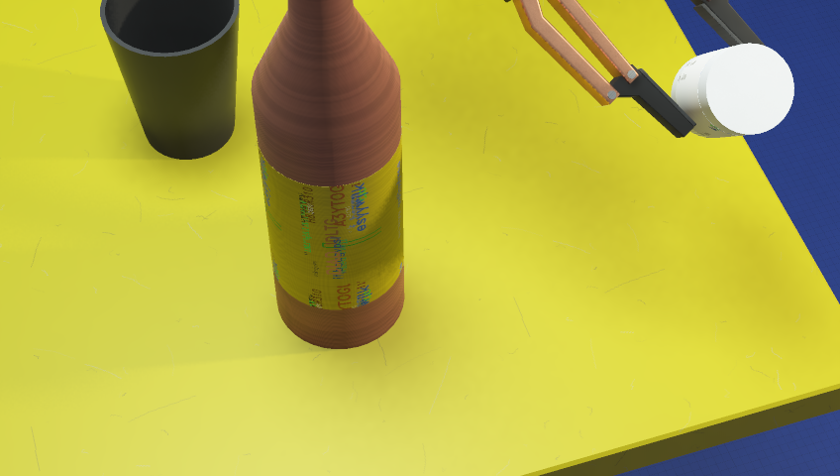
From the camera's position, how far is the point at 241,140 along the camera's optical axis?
1089mm

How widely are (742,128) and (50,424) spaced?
16.40 inches

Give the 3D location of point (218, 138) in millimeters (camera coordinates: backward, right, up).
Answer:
(-1074, -127, 63)

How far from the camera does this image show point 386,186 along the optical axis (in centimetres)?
89.6

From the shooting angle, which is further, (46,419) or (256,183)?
(256,183)

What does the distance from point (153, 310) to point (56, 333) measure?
57 millimetres

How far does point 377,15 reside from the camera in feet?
3.792

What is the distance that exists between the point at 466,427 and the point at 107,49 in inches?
14.76

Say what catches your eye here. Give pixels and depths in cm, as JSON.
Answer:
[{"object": "bottle", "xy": [734, 90], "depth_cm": 86.3}]

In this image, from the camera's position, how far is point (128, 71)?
1.015 metres

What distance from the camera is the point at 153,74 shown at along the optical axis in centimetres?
100.3

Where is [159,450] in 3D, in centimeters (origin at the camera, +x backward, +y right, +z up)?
(-95.1, -14.5, -11.8)

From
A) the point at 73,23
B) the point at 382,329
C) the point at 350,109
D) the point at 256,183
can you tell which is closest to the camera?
the point at 350,109

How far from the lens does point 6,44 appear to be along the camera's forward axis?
114.1 cm

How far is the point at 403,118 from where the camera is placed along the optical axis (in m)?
1.100

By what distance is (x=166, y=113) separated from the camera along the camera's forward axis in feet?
3.399

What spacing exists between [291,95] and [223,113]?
0.230m

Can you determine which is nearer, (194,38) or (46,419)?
(46,419)
